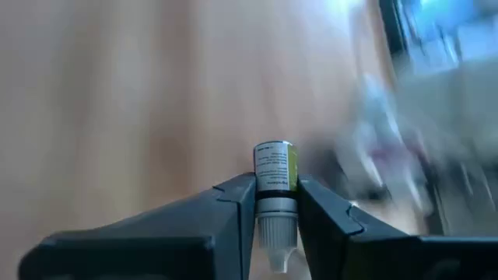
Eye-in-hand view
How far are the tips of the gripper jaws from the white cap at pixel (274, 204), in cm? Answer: 1.6 centimetres.
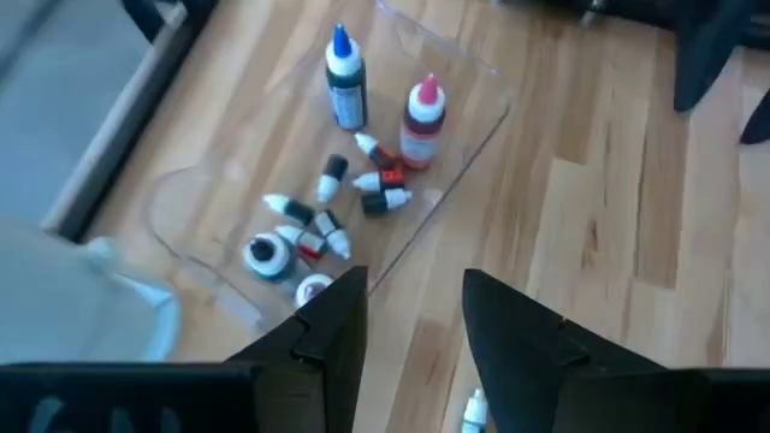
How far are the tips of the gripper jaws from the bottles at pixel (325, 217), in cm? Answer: 26.0 centimetres.
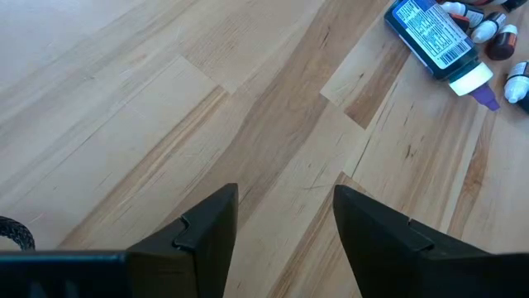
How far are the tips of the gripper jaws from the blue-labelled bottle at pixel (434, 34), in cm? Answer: 19.9 centimetres.
